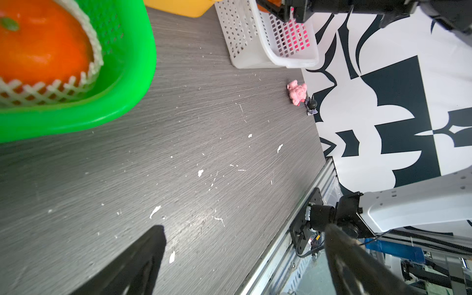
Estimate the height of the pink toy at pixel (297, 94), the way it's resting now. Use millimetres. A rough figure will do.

42 millimeters.

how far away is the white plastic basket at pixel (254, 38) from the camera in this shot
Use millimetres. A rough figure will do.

264 millimeters.

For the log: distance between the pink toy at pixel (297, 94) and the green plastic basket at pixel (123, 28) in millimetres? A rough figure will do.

441 millimeters.

